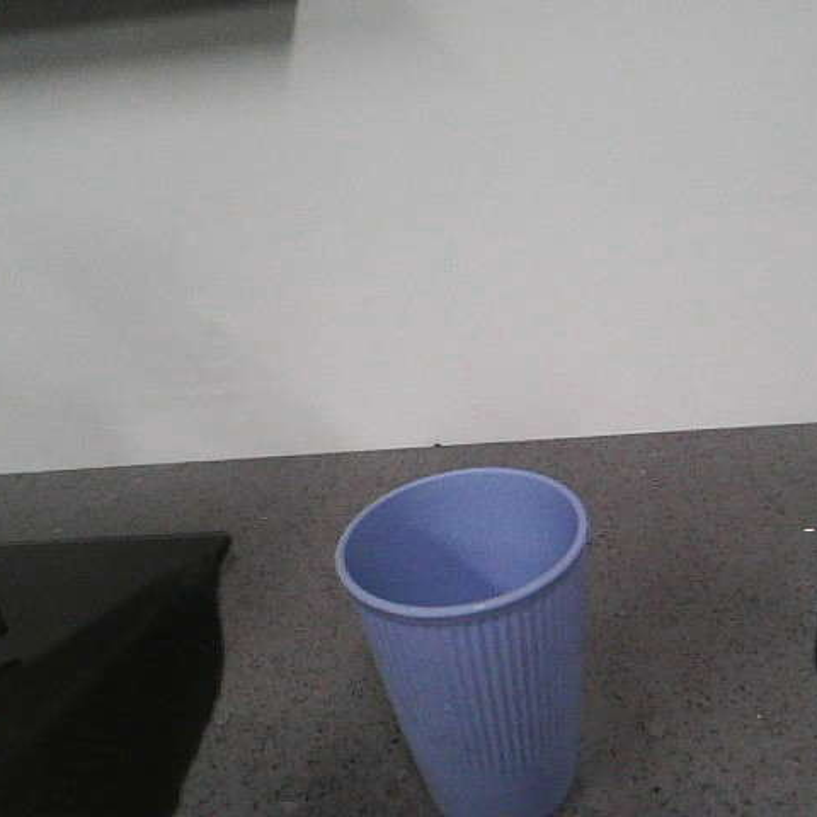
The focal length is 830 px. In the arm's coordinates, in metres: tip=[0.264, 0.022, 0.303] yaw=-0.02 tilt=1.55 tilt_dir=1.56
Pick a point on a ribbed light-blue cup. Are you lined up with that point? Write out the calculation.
Ribbed light-blue cup: at (463, 569)
Where the gripper would land if lowered straight down: below the image
Error right in the image ~ -0.041 m
Error up in the image ~ 0.169 m
Image right, in the arm's axes = (cos(yaw), sin(yaw)) = (cos(-0.02), sin(-0.02)) = (1.000, -0.020)
Image up, in the arm's axes = (-sin(yaw), cos(yaw)) = (0.020, 1.000)
Move = error right * image right + error up * image up = -0.041 * (1.000, -0.020) + 0.169 * (0.020, 1.000) = (-0.038, 0.170) m
New position = tip + move = (0.264, 0.022) + (-0.038, 0.170) = (0.226, 0.192) m
Distance to move = sqrt((-0.038)**2 + 0.170**2) = 0.174 m
Lined up (within 0.02 m)? 0.174 >= 0.02, so no
